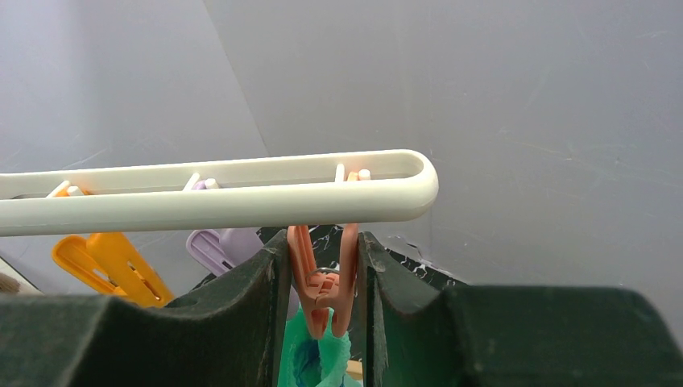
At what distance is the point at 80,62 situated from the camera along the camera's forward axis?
50.1cm

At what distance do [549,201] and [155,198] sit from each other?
1.396 ft

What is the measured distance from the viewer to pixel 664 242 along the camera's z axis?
0.352 m

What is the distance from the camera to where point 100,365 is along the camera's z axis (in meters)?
0.036

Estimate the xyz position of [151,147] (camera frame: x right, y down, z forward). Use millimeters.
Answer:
(-335, -88, 608)

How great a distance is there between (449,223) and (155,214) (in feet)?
1.601

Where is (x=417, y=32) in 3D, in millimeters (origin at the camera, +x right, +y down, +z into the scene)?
(86, -187, 396)

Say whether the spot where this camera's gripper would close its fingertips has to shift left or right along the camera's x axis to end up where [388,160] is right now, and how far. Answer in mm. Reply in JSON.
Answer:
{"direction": "right", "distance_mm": 24}

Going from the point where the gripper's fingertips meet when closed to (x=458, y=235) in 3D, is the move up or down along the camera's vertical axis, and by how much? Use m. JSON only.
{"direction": "down", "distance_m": 0.043}

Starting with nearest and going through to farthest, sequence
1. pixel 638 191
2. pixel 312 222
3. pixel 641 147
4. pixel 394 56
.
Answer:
pixel 312 222 < pixel 641 147 < pixel 638 191 < pixel 394 56

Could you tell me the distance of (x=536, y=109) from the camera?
36.0 cm

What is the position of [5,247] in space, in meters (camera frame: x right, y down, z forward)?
(-0.489, 0.074, 0.501)

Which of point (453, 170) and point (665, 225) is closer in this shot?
point (665, 225)

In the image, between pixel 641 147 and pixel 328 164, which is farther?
pixel 641 147

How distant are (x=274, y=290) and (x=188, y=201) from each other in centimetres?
4.1

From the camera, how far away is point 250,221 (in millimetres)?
113

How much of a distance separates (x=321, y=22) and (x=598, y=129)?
0.354 metres

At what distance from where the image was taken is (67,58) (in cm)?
49.0

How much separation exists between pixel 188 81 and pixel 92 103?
0.156 meters

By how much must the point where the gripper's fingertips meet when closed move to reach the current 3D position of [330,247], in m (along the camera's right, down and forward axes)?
(-0.016, 0.087, 0.573)

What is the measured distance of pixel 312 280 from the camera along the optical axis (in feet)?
0.480

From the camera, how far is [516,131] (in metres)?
0.387

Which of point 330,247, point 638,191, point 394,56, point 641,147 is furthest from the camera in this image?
point 330,247

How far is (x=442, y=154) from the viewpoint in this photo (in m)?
0.476

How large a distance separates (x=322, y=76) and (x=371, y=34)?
0.399 feet

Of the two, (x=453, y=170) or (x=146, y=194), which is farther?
(x=453, y=170)

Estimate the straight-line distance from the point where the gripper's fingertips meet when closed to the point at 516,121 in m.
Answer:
0.322
